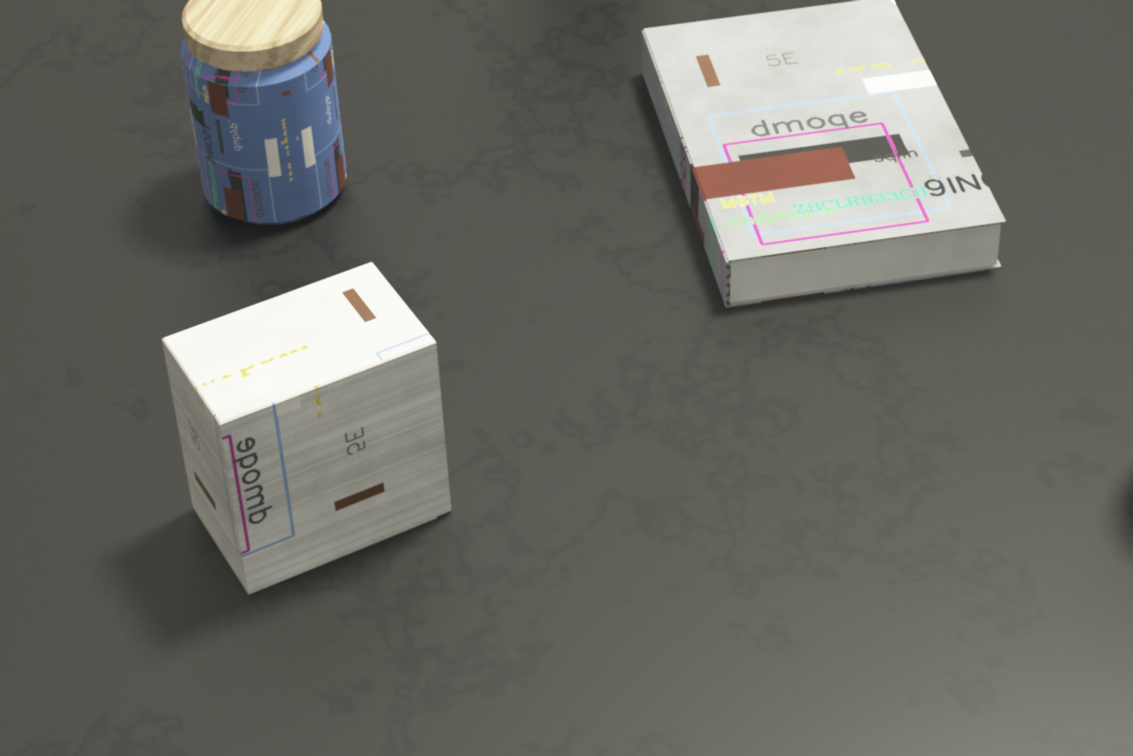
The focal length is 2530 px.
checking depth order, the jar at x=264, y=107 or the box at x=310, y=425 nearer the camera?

box

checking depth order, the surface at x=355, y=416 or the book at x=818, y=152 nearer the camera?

surface at x=355, y=416

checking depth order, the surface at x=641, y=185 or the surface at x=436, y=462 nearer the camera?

surface at x=436, y=462

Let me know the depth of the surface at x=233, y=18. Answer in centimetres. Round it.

119

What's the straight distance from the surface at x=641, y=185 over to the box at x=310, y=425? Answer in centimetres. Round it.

30

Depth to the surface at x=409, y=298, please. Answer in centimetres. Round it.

120

